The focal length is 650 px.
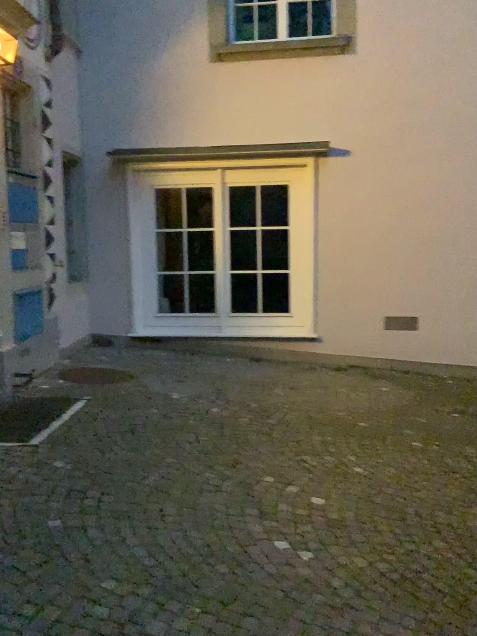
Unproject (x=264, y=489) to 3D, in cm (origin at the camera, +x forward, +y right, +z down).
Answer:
(356, 14, 93)

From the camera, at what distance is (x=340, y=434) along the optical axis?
14.9 feet

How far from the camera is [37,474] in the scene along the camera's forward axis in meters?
3.50

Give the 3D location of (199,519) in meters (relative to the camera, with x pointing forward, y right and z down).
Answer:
(3.15, -0.19, 0.97)

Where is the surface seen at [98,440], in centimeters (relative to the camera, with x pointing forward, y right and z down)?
(405, -87, 76)

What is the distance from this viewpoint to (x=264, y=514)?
328cm

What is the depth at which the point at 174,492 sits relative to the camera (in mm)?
3421

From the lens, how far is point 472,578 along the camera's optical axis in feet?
9.39

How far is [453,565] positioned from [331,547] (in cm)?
54

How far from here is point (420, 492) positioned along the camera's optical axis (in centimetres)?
370

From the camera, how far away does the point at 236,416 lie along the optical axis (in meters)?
4.76

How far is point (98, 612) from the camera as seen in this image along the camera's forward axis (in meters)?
2.41

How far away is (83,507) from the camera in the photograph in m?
3.17
